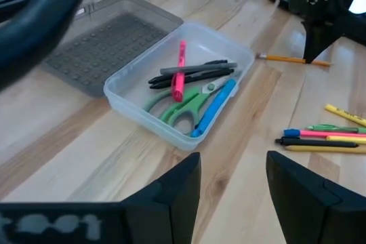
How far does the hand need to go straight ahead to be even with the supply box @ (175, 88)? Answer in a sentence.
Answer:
Only counting the approach direction, the supply box @ (175, 88) is forward of the fingertip plane by 19.5 cm.
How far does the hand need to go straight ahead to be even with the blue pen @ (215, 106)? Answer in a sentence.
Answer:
Only counting the approach direction, the blue pen @ (215, 106) is forward of the fingertip plane by 19.0 cm.
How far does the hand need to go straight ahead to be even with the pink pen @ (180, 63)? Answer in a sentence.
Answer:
Only counting the approach direction, the pink pen @ (180, 63) is forward of the fingertip plane by 24.5 cm.
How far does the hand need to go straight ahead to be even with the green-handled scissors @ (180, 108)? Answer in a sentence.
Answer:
Only counting the approach direction, the green-handled scissors @ (180, 108) is forward of the fingertip plane by 18.5 cm.
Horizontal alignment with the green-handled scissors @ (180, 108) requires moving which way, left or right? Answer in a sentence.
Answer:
From the hand's current position, the green-handled scissors @ (180, 108) is to the left.
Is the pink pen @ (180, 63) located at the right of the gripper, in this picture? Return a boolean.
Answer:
False
